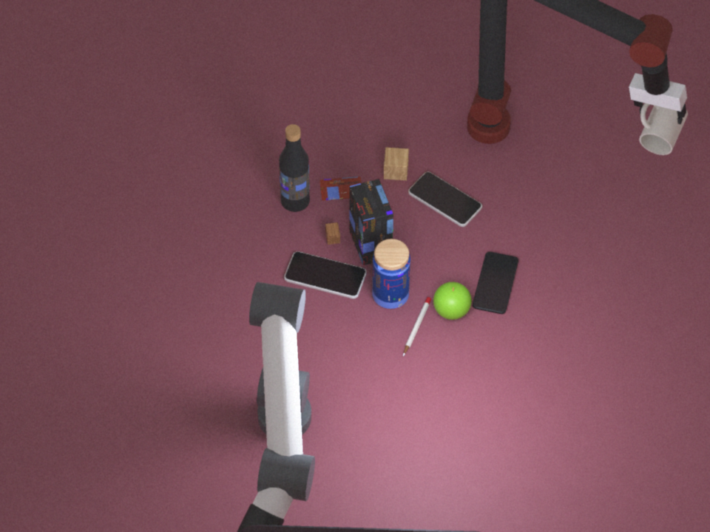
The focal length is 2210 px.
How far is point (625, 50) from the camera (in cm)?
480.7
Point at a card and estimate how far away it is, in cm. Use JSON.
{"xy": [337, 188], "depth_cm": 458.9}
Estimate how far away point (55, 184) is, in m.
4.595
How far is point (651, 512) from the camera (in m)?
4.151
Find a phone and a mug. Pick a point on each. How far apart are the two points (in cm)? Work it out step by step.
Phone: pixel (325, 275), depth ≈ 445.3 cm
Mug: pixel (660, 129), depth ≈ 447.0 cm
Gap in the image plane ≈ 73.6 cm
Depth gap = 447.0 - 445.3 = 1.7 cm
Straight-line distance = √(gap in the image plane² + depth gap²) = √(73.6² + 1.7²) = 73.6 cm
